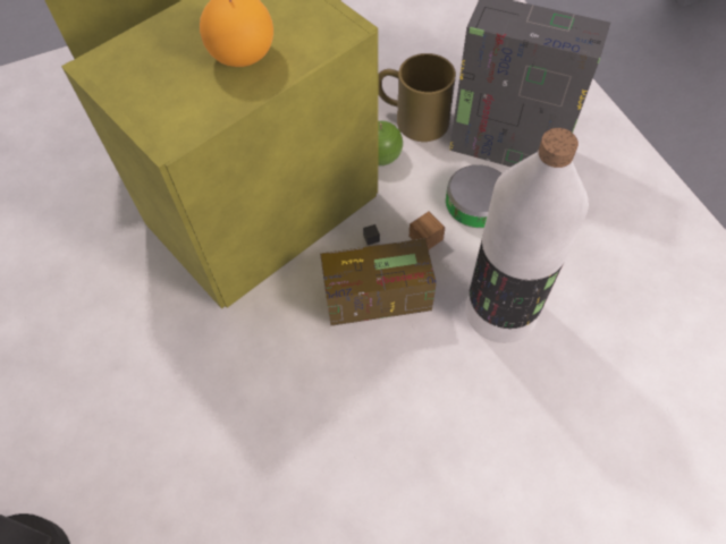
<question>Measured from the camera, is the bottle near (526, 239) farther than the box near (522, 77)? Return a boolean.</question>
<answer>false</answer>
<question>Give me the range from the camera to the spot at pixel (591, 376). Measure in centimeters. Leave out the unit.</question>
<answer>78.3</answer>
<question>Find the depth of the spot at pixel (57, 95). Measure in centimeters. Leave out the unit.</question>
<answer>102.7</answer>
